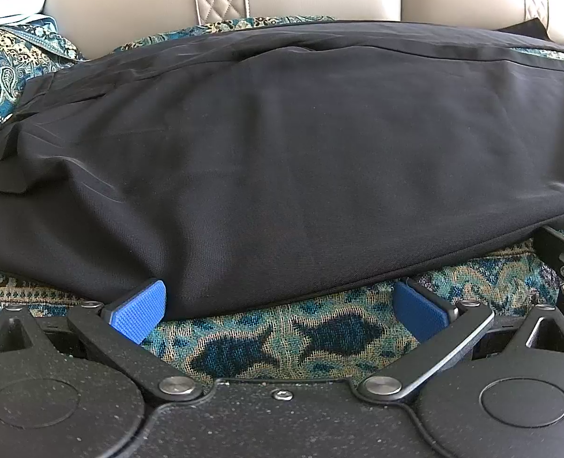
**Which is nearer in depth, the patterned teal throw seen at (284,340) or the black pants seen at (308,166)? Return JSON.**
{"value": "patterned teal throw"}

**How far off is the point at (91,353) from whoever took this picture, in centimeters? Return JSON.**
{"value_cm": 7.6}

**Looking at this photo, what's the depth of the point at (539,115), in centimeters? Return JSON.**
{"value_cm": 22.1}

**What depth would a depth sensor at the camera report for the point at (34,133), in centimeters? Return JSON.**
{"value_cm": 20.6}

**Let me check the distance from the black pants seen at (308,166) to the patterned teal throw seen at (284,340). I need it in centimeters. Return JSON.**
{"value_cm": 9.5}

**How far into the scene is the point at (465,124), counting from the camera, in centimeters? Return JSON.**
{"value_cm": 21.3}

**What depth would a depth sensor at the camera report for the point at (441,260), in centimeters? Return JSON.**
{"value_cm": 15.1}

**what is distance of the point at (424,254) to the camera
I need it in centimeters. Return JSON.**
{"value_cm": 15.0}

